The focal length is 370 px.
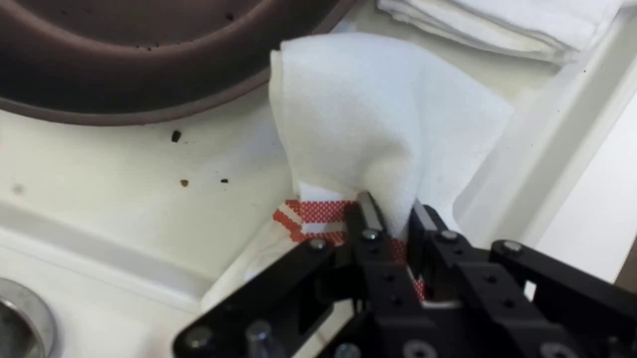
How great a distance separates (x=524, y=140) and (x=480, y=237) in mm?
74

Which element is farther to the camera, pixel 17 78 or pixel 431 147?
pixel 17 78

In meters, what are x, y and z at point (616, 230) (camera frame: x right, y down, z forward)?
(0.221, 0.038, 0.273)

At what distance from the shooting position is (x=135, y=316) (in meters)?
0.28

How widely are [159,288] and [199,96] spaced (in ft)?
0.46

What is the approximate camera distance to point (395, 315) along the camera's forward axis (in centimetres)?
8.4

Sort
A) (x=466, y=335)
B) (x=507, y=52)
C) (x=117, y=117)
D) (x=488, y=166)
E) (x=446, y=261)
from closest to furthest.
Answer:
(x=466, y=335) < (x=446, y=261) < (x=117, y=117) < (x=507, y=52) < (x=488, y=166)

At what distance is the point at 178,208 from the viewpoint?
256mm

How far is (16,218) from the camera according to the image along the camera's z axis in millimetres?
245

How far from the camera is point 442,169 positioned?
15.8 centimetres

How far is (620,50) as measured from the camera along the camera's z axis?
0.755 feet

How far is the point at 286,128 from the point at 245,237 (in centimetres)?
13.1

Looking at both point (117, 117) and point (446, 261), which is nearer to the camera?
point (446, 261)

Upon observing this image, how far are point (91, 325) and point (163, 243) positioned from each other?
0.09 m

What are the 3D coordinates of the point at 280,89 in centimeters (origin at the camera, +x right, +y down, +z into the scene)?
(-1.5, -3.7, 14.6)

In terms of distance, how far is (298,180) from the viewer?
16.1 centimetres

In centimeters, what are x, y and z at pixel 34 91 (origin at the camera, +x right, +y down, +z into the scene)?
(-14.2, -4.4, 18.2)

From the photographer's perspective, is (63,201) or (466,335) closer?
(466,335)

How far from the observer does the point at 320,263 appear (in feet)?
0.37

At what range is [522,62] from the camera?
236mm

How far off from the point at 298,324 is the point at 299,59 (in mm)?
96

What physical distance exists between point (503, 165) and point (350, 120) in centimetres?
15.7

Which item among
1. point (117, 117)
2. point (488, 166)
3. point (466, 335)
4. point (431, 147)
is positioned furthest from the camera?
point (488, 166)
